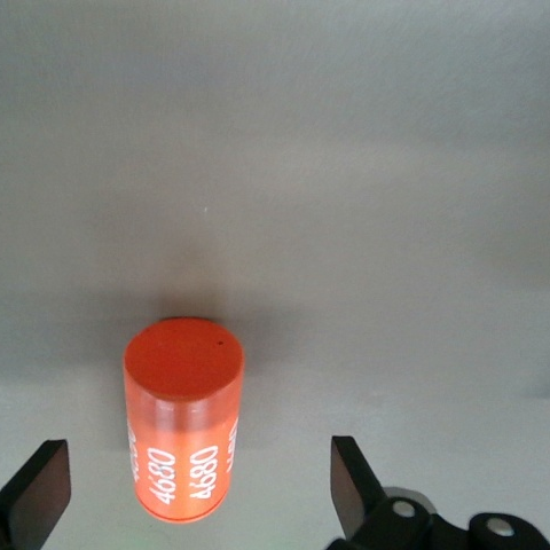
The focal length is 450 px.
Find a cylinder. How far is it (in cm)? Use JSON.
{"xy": [183, 418], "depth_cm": 15.9}
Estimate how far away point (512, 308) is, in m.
0.20
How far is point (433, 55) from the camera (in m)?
0.14
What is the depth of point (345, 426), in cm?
23.4
